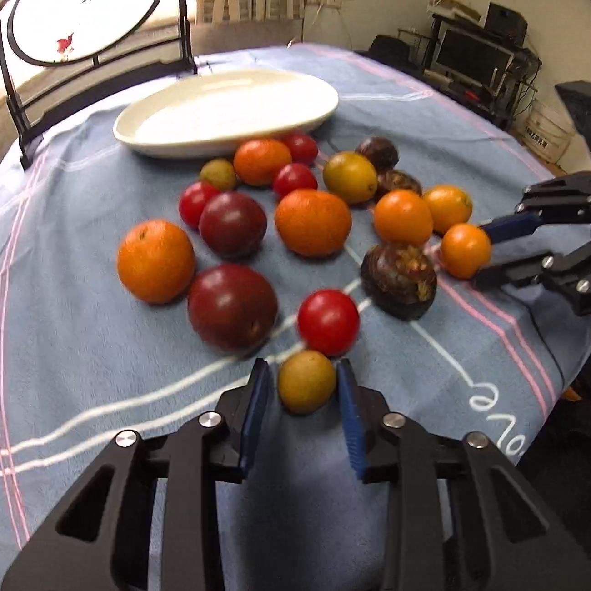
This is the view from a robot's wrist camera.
If image x increased to the left instead, would the x of the greenish-yellow round fruit seen at [307, 376] minus the x of the orange seen at [155, 259] be negative or positive?
Negative
Suppose a pointer is wrongly resting on the greenish-yellow round fruit seen at [307, 376] instead of the orange seen at [155, 259]. To fix it, should it slide right or left in the picture?
Left
In a top-bottom mirrored copy of this photo, which side shows the white plate seen at [201, 116], right or left?
Left
